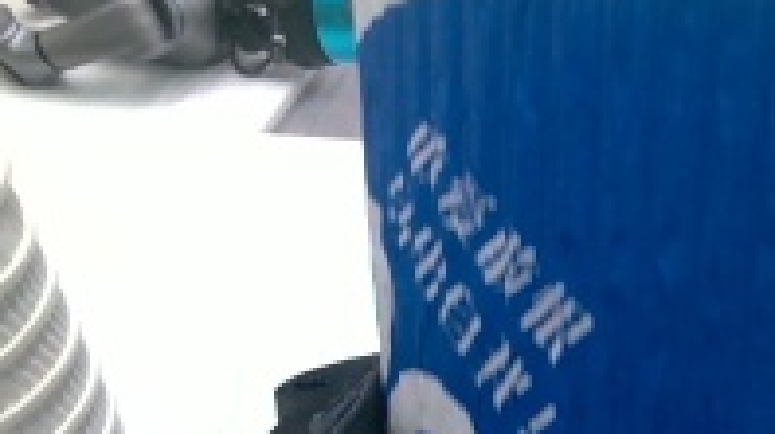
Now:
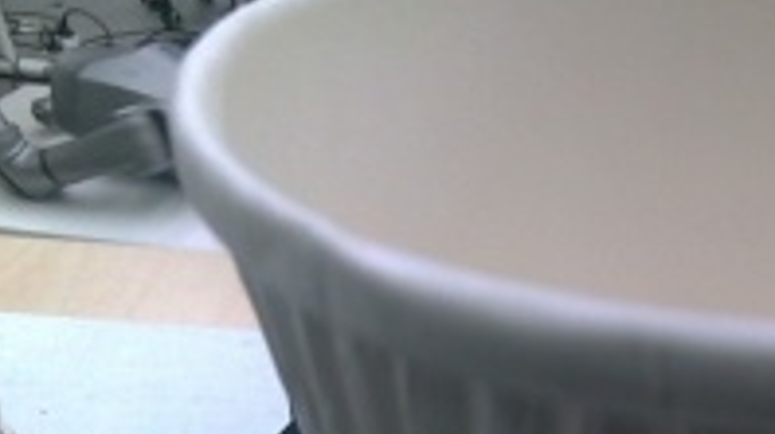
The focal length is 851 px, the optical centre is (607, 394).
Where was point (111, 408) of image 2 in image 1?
[140, 287]
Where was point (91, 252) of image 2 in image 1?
[105, 133]
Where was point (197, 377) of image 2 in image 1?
[220, 256]
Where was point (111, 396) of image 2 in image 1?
[138, 275]
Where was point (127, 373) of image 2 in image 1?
[151, 253]
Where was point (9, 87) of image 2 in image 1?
out of view
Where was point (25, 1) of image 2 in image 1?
out of view
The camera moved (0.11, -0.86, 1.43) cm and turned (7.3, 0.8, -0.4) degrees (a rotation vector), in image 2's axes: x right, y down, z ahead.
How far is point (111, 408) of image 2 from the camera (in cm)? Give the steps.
In image 1: (140, 287)
Lens distortion: small
With the camera's turn undone = (140, 287) rotated by (-7.3, -0.8, 0.4) degrees = (129, 392)
Disparity in x = 129 − 111 = 18 px
Pixels from centre = 129 − 607 = -478 px
Depth = (focal length × move right − pixels from centre × move ahead) ÷ disparity = (851 × 0.11 − (-478) × 1.43) ÷ 18 = (93.61 − (-683.54)) ÷ 18 = 777.15 ÷ 18 = 43.2 cm
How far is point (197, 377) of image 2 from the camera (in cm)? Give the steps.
In image 1: (220, 256)
Lens distortion: small
With the camera's turn undone = (220, 256) rotated by (-7.3, -0.8, 0.4) degrees = (211, 362)
Disparity in y = 362 − 377 = -15 px
Pixels from centre = 362 − 394 = -32 px
Depth = (focal length × move down − pixels from centre × move ahead) ÷ disparity = (851 × (-0.86) − (-32) × 1.43) ÷ (-15) = (-731.86 − (-45.76)) ÷ (-15) = -686.1 ÷ (-15) = 45.7 cm
